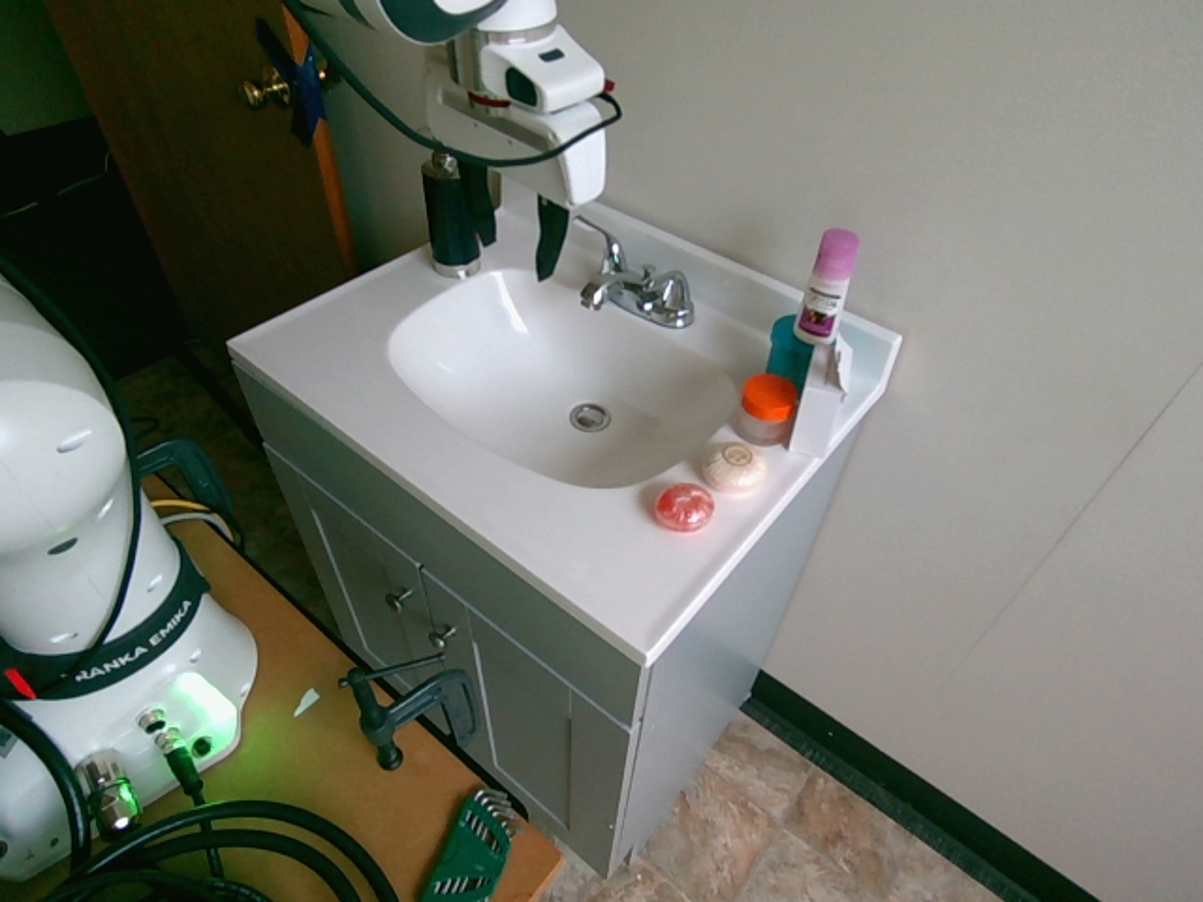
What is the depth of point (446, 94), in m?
0.640
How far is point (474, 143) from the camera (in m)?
0.643
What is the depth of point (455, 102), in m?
0.636
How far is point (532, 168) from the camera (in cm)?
60.4
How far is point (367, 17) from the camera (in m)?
0.480
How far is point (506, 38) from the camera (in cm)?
53.7
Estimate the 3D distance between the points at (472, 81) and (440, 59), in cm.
7.9
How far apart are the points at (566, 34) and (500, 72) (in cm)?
6.4
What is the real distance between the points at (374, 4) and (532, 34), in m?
0.126
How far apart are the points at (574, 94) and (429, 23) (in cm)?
11.8
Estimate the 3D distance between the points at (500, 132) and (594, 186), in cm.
9.5
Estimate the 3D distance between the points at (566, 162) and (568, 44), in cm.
8.7
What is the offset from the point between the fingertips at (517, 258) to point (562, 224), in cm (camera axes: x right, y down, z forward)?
4.7, -1.3, -6.5
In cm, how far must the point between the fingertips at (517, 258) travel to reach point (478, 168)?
8.9
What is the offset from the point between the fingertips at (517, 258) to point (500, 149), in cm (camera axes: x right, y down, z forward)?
-0.3, -6.7, -9.6
